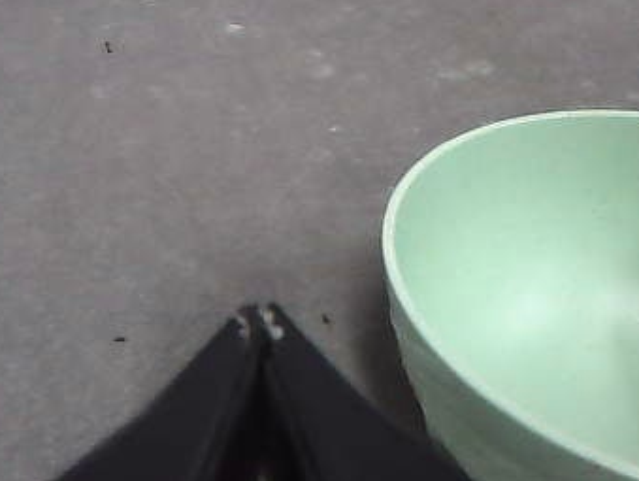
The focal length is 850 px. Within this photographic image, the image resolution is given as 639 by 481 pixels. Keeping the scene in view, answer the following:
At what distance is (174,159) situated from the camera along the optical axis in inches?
15.65

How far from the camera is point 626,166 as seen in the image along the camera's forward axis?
0.940 ft

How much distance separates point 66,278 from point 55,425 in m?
0.07

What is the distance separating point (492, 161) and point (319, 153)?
0.14m

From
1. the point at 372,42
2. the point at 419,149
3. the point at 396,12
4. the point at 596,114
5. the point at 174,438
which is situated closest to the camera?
the point at 174,438

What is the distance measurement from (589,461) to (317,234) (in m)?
0.19

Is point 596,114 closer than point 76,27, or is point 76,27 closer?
point 596,114

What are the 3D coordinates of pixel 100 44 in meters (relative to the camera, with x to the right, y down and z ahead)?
(-0.131, -0.117, 0.498)

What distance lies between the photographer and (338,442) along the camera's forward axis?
9.1 cm

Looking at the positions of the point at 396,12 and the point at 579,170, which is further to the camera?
the point at 396,12

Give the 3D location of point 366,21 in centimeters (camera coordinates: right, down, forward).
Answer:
(3.0, -13.6, 52.7)

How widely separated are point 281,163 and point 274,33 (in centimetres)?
14.7

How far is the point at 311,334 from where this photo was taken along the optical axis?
1.011 ft

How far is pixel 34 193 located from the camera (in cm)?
37.3

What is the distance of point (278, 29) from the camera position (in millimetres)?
516

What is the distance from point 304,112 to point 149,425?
351 mm

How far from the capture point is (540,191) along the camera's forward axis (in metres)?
0.29

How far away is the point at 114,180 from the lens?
38.2 centimetres

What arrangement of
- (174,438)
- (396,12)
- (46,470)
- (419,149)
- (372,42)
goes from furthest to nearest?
1. (396,12)
2. (372,42)
3. (419,149)
4. (46,470)
5. (174,438)

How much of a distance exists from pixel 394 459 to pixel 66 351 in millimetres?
231

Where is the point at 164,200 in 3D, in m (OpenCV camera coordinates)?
(-0.068, -0.017, 0.370)

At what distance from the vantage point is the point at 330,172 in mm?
390

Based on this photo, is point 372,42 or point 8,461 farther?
point 372,42
